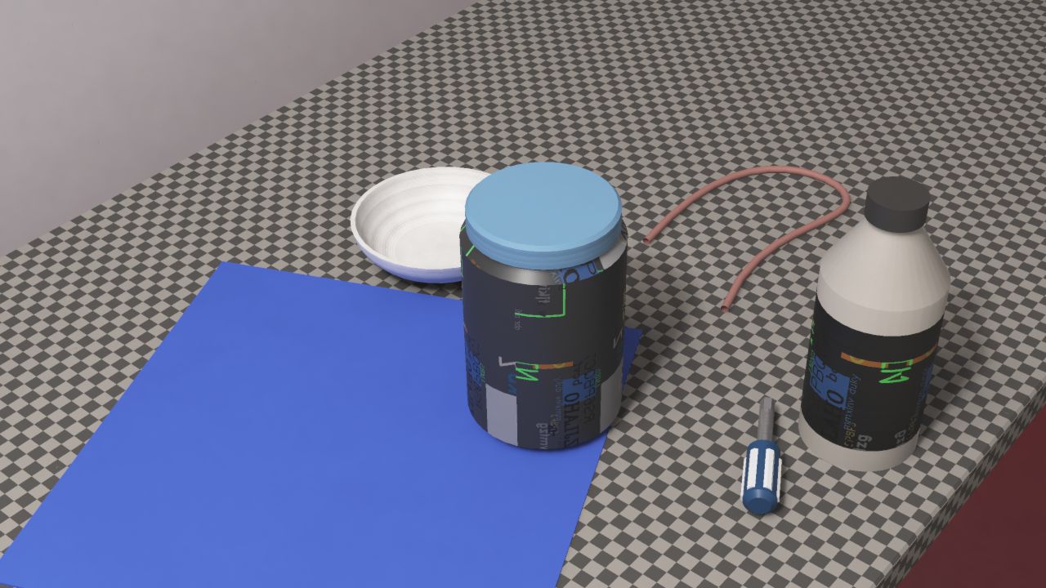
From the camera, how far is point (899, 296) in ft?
2.32

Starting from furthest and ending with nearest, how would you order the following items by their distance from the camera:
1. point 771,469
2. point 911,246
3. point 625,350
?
point 625,350
point 771,469
point 911,246

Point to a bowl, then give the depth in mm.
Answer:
[416,222], 953 mm

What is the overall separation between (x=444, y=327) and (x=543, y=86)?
299mm

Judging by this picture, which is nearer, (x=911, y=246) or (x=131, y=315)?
(x=911, y=246)

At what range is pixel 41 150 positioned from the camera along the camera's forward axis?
1217 mm

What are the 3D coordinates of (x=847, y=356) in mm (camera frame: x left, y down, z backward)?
(-165, 32, -733)

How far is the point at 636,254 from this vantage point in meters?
0.93

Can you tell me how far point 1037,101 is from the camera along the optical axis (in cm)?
107.9

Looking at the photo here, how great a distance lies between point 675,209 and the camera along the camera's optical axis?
3.160 feet

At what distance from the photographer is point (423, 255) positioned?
92.6 cm

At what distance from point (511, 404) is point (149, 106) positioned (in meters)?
0.66

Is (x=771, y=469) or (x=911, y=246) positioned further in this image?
(x=771, y=469)

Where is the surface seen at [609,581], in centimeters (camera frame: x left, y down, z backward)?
(-4.3, 14.2, -71.6)

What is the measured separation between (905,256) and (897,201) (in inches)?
1.09

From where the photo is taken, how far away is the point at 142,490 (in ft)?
2.52

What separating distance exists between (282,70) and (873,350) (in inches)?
32.65

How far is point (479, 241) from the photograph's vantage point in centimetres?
72.0
